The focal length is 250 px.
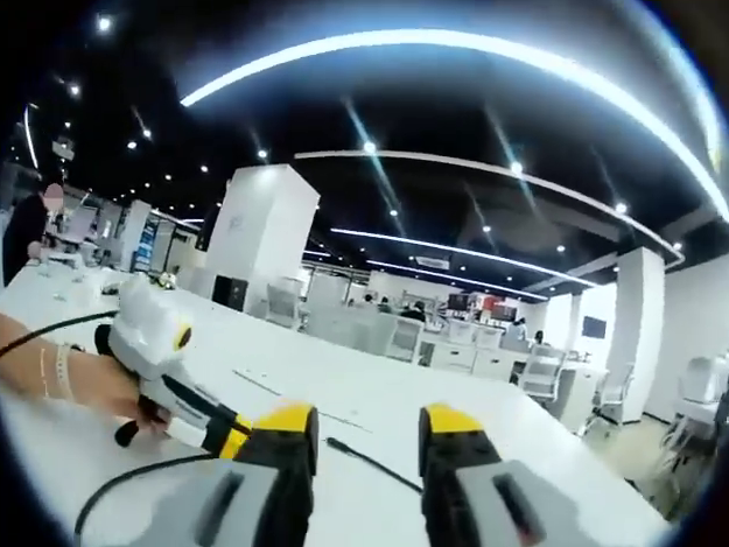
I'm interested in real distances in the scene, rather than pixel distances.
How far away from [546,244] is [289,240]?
442.9 centimetres

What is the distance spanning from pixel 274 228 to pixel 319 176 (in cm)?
123.2

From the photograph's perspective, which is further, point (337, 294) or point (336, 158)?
point (336, 158)

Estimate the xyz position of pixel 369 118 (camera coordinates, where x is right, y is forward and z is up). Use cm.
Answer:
(4.9, 233.2, 172.0)

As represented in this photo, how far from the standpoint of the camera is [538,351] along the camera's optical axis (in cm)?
184.2

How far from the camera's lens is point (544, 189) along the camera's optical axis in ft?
7.88

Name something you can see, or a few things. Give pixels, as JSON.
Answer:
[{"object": "person", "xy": [30, 232]}]

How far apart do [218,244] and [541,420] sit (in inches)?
142.87

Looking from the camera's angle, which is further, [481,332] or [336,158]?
[336,158]

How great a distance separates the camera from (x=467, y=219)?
3.85 m

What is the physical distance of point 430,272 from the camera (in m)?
5.12

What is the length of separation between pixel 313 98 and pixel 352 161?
3.757ft

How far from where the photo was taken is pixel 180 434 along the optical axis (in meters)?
0.17

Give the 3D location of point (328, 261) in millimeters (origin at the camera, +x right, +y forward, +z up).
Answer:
(-787, 5329, 256)

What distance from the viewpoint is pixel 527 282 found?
513.7 cm

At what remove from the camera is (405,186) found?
11.282ft

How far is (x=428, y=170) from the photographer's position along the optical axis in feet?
9.74

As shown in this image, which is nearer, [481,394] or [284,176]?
[481,394]
